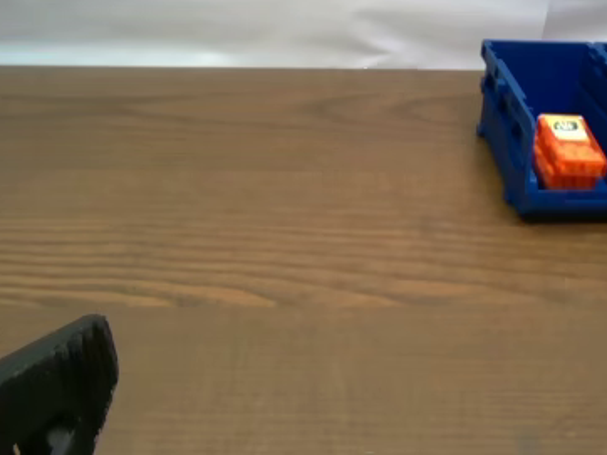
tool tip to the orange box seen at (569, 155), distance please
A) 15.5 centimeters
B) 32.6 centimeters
B
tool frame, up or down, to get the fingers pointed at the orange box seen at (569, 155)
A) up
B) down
B
